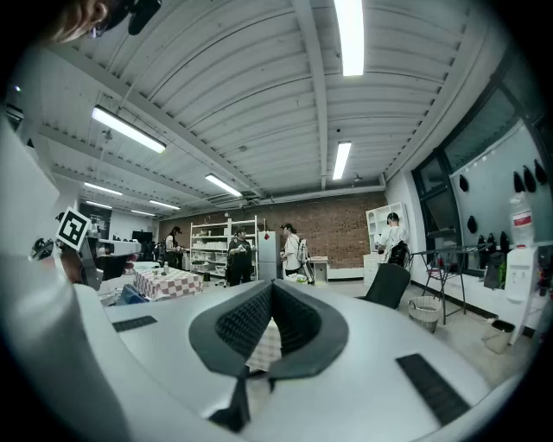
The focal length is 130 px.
1. Distance of the spot at pixel (x=304, y=214) from the lens?
Looks like 4.07 metres.
2. Distance of the spot at pixel (x=349, y=267) from the lens?
Looks like 3.34 metres.
3. Distance of the spot at pixel (x=385, y=176) from the lens?
Looks like 2.99 metres.
4. Distance of the spot at pixel (x=351, y=249) from the lens?
Looks like 3.43 metres.
5. Distance of the spot at pixel (x=340, y=148) from the lens?
Looks like 1.75 metres.
6. Distance of the spot at pixel (x=378, y=121) from the lens?
Looks like 1.47 metres.
7. Camera distance of the spot at pixel (x=325, y=220)?
Somewhere near 3.82 metres.
